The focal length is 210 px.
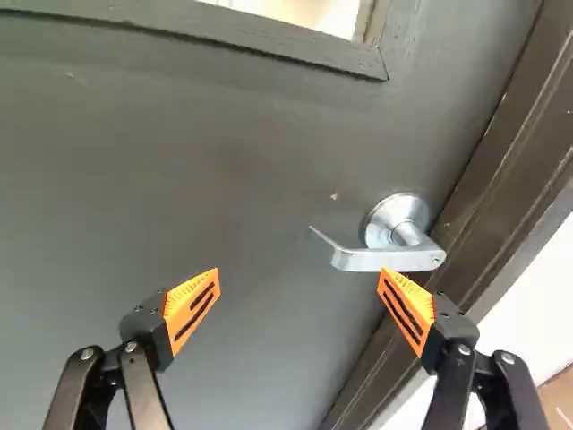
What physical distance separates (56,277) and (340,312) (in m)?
0.365

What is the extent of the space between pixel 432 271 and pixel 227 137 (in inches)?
11.91

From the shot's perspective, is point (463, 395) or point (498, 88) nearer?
point (463, 395)

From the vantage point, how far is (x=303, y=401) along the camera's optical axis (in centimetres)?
49.9

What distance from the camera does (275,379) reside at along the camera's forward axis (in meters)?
0.418

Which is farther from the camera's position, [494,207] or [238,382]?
[238,382]

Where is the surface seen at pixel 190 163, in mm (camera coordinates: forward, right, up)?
(193, -94, 55)

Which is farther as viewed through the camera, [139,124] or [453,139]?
[453,139]

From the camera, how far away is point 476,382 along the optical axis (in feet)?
0.336

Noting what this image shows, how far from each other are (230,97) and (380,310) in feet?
1.240

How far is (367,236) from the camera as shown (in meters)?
0.271

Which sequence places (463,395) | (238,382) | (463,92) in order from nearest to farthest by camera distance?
1. (463,395)
2. (463,92)
3. (238,382)

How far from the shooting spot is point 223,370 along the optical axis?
365mm

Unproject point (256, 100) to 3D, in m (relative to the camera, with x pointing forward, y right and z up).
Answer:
(0.179, -0.031, 0.104)

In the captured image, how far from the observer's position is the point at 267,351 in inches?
14.35

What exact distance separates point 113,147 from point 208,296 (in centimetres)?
14.7

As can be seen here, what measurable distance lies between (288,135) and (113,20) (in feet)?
0.462

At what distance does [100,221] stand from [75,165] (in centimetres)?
5.4

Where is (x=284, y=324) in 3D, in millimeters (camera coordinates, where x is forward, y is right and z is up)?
(337, -15, -158)

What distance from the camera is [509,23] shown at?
18.1 centimetres

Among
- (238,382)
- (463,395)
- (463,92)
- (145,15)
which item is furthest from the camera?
(238,382)

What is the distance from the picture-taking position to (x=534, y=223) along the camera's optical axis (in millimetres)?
197

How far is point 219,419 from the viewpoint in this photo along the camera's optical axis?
0.456 meters
